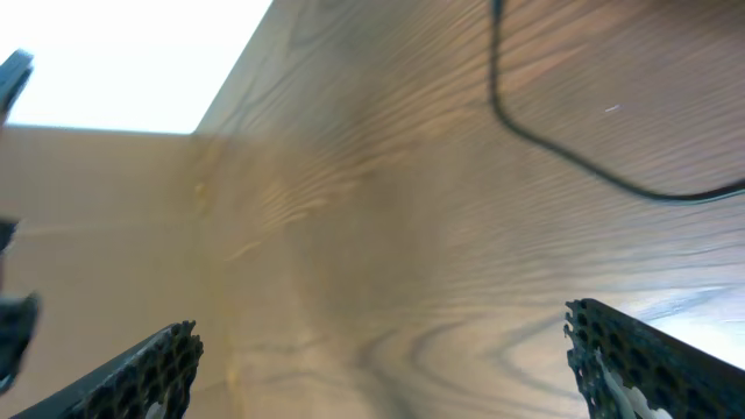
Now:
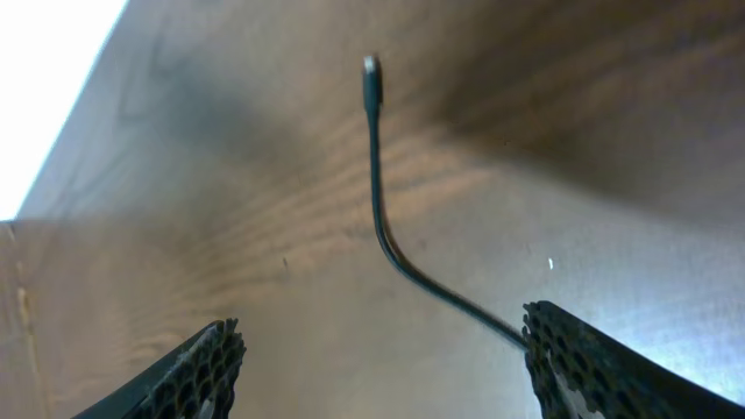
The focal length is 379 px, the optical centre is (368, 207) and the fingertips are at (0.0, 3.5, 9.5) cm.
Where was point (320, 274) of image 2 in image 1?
[445, 138]
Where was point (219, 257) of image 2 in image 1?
[366, 136]
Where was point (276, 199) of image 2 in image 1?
[415, 88]
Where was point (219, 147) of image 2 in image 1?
[373, 56]
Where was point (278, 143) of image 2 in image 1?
[420, 47]
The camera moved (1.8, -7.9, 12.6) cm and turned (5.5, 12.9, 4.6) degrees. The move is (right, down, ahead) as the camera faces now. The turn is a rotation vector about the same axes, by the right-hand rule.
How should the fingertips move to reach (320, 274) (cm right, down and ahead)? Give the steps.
In image 1: (445, 138)
Lens distortion: small
With the camera's turn undone = (445, 138) rotated by (-5.5, -12.9, -4.6) degrees = (354, 174)
Disparity in y = 174 - 274 = -100 px
Pixels from centre = 174 - 207 = -33 px
Depth = (focal length * move down - pixels from centre * move ahead) / disparity = (379 * (-7.9) - (-33) * 12.6) / (-100) = (-2994.1 - (-415.8)) / (-100) = -2578.3 / (-100) = 25.8 cm
Right of the camera = (x - centre x) * depth / focal length = (320 - 368) * 25.8 / 379 = -3.3 cm
Down from the camera = (y - centre y) * depth / focal length = (274 - 207) * 25.8 / 379 = 4.6 cm
From the fingertips = (right, down, depth) - fingertips = (-3.3, 4.6, 25.8) - (0.0, 3.5, 9.5) = (-3.3, 1.1, 16.3) cm
Between the fingers? no
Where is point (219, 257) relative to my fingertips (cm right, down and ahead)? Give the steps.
In image 1: (366, 136)
Lens distortion: small
With the camera's turn undone = (366, 136) rotated by (-5.5, -12.9, -4.6) degrees = (275, 176)
Disparity in y = 176 - 257 = -81 px
Pixels from centre = 176 - 207 = -31 px
Depth = (focal length * move down - pixels from centre * move ahead) / disparity = (379 * (-7.9) - (-31) * 12.6) / (-81) = (-2994.1 - (-390.6)) / (-81) = -2603.5 / (-81) = 32.1 cm
Right of the camera = (x - centre x) * depth / focal length = (219 - 368) * 32.1 / 379 = -12.6 cm
Down from the camera = (y - centre y) * depth / focal length = (257 - 207) * 32.1 / 379 = 4.2 cm
From the fingertips = (right, down, depth) - fingertips = (-12.6, 4.2, 32.1) - (0.0, 3.5, 9.5) = (-12.6, 0.7, 22.6) cm
Between the fingers? no
